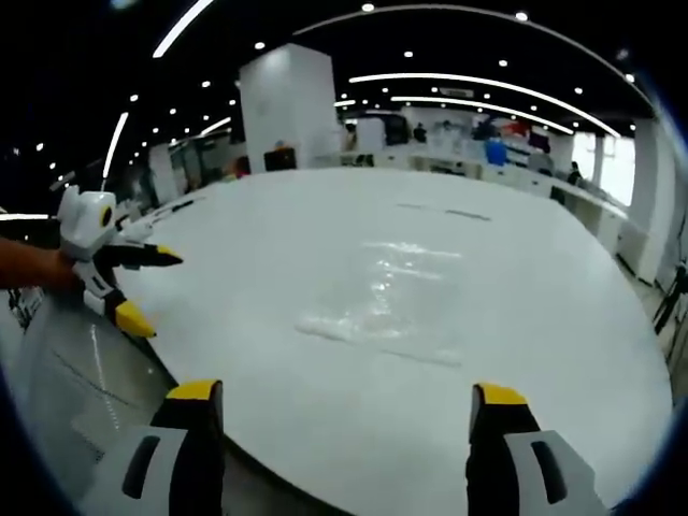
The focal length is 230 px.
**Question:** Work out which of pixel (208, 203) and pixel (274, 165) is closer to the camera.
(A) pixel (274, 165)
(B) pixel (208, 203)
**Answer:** B

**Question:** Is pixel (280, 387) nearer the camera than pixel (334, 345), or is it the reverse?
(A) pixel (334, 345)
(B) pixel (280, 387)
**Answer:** B

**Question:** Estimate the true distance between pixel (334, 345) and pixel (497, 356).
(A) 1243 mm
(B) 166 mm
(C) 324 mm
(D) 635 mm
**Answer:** B

